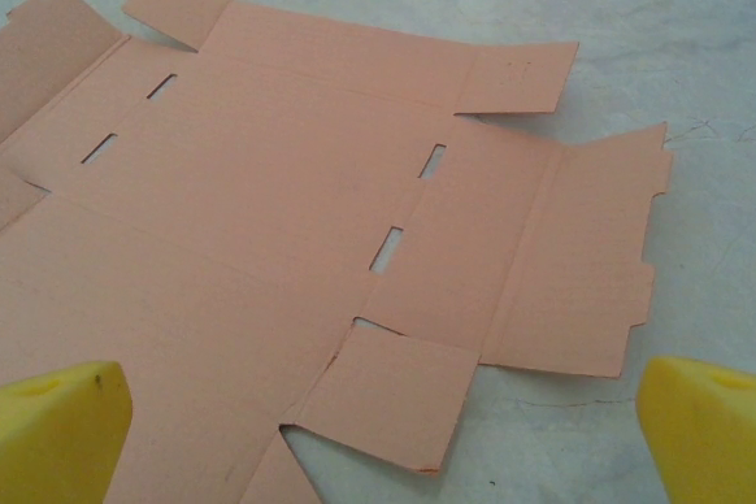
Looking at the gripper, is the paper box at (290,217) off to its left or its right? left
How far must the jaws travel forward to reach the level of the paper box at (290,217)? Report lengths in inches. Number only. 4.2
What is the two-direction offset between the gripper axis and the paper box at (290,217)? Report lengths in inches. 1.4 to the left, 0.9 down
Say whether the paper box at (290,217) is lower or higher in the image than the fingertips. higher
